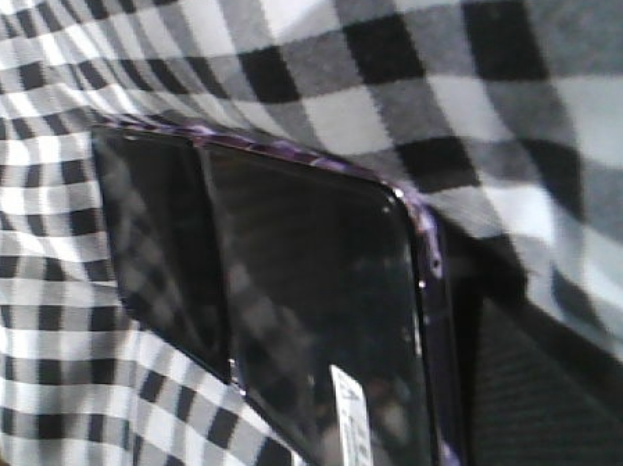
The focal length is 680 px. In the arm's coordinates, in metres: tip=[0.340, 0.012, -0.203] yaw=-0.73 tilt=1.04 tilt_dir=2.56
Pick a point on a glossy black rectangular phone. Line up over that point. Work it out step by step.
Glossy black rectangular phone: at (325, 308)
Spot straight below the gripper: (227, 331)
Gap right in the image ≈ 0.003 m
Gap up in the image ≈ -0.001 m
Image right, in the arm's axes = (cos(yaw), sin(yaw)) = (cos(-0.73), sin(-0.73)) = (0.745, -0.667)
Image up, in the arm's axes = (-sin(yaw), cos(yaw)) = (0.667, 0.745)
Move = gap right × image right + gap up × image up = 0.003 × (0.745, -0.667) + (-0.001) × (0.667, 0.745) = (0.002, -0.003) m
Target = tip + move = (0.340, 0.012) + (0.002, -0.003) = (0.342, 0.009) m
Length of the move = √(0.002² + (-0.003)²) = 0.004 m
Lined up already (within 0.02 m)? 0.004 < 0.02, so yes
